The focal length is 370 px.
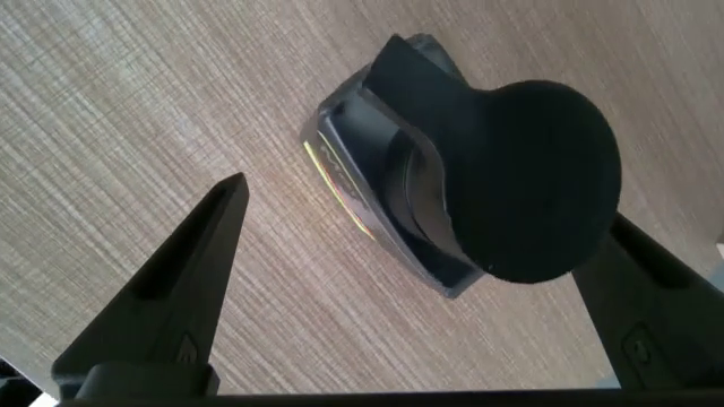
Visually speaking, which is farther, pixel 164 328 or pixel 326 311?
pixel 326 311

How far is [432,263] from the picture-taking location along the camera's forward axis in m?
0.087

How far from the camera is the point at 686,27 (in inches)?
8.67

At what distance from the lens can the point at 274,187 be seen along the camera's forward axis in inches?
6.99

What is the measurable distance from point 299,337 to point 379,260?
0.185 ft

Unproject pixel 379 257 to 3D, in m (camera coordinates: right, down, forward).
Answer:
(0.010, 0.028, 0.192)

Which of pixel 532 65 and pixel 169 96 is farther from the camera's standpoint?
pixel 532 65

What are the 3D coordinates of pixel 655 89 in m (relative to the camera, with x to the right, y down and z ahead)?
(0.176, -0.068, 0.220)

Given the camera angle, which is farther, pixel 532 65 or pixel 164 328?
pixel 532 65

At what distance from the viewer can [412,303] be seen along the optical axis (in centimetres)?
19.9

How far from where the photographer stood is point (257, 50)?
170 millimetres

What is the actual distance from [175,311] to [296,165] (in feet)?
0.371

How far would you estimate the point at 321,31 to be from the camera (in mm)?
176

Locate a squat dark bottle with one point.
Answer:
[498, 193]

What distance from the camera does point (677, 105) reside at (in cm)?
22.4

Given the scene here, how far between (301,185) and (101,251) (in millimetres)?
93

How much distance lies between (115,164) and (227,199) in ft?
0.298

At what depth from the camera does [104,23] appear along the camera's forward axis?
15.6 cm
